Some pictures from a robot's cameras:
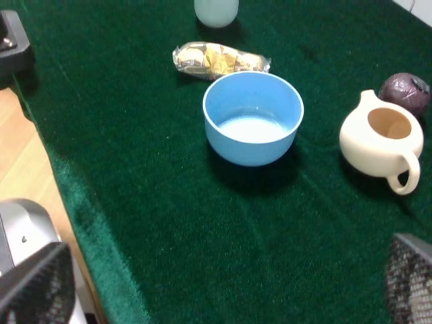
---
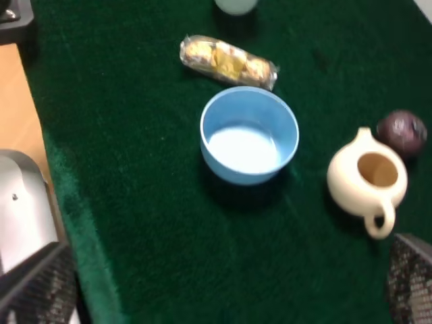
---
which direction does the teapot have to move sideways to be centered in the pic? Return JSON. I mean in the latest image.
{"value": "left"}
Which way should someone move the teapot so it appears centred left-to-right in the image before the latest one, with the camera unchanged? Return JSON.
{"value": "left"}
